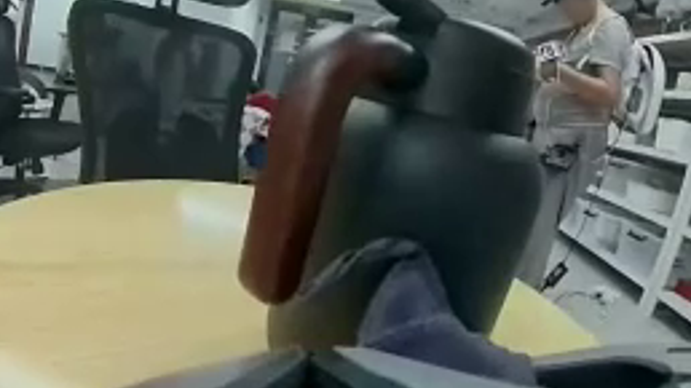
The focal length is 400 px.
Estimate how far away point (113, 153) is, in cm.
90.7
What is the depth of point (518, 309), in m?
0.406
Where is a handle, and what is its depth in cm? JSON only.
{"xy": [354, 60], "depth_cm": 14.8}
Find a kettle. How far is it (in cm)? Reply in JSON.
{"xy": [397, 132], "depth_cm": 17.8}
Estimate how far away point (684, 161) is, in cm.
202.0
